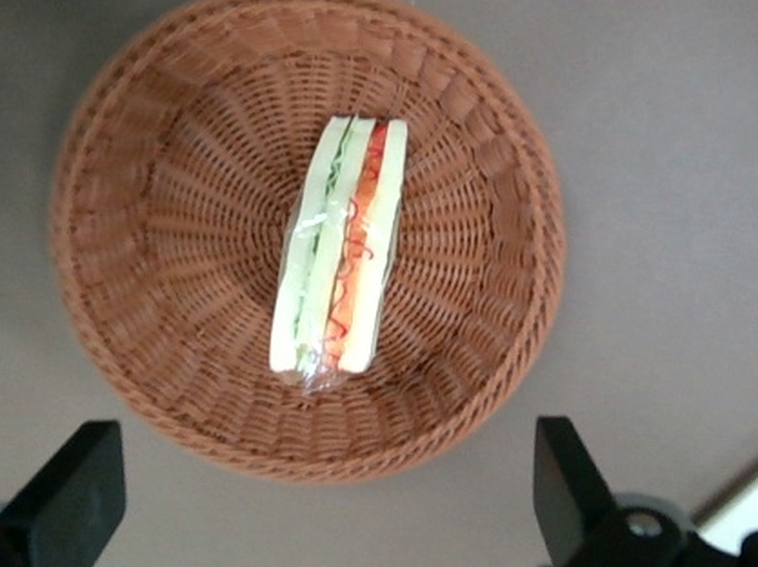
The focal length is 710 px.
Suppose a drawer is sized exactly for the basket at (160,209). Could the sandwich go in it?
yes
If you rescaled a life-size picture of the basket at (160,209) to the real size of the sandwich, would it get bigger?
no
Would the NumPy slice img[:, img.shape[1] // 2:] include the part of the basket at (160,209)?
no
